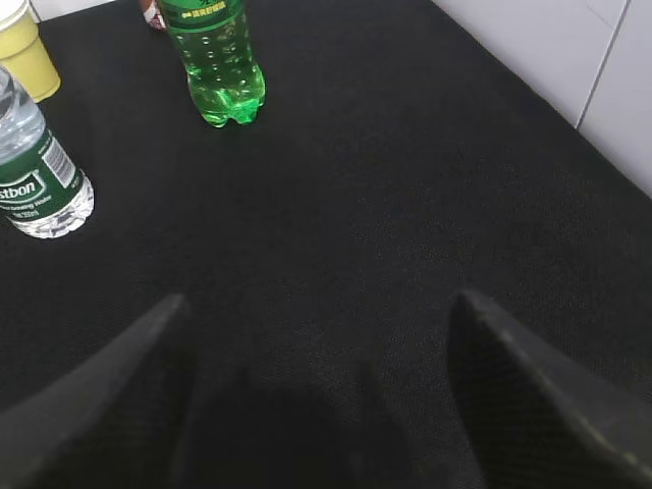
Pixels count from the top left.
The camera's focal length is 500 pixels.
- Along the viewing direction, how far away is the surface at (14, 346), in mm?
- Its depth is about 280 mm.
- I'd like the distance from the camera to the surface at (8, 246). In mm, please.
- Estimated at 325 mm.
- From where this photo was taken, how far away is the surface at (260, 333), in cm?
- I'd estimate 27.7 cm.
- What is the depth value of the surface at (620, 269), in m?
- The surface at (620, 269) sits about 0.287 m away.
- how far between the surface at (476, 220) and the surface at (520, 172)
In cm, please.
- Somewhere around 5.3 cm.
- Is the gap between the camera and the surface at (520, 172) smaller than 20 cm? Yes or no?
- No
